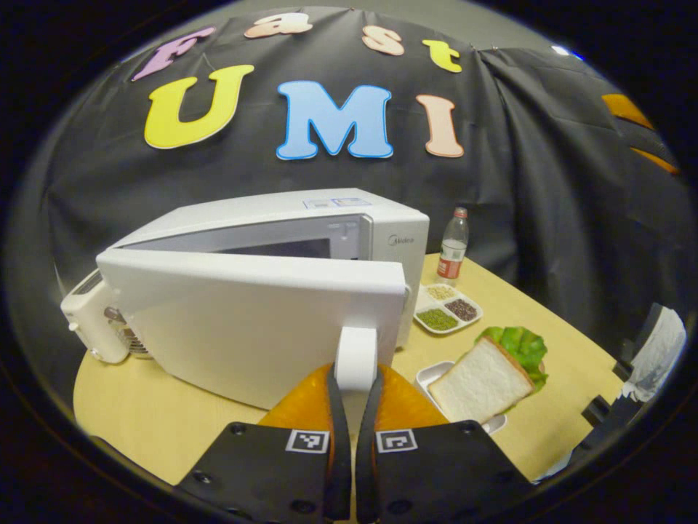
Guess how far the plastic bottle at (453, 244) is from the lens. Give it in centimeters. No need to be exact. Leave out the unit. Answer: 54
Where along the depth axis is point (447, 100), counting from the camera? Give it in centimeters. No need to be exact. Leave out the unit. Answer: 65
Camera distance of point (181, 141)? Give it in centimeters. No need to be exact. Leave out the unit. Answer: 44
How far from the white microwave at (293, 217) is the plastic bottle at (453, 244)? Give it in centimeters. No need to be exact. Leave out the unit. Answer: 43
Can you tell me which is farther away, point (493, 115) or the white microwave at (293, 217)? Answer: point (493, 115)
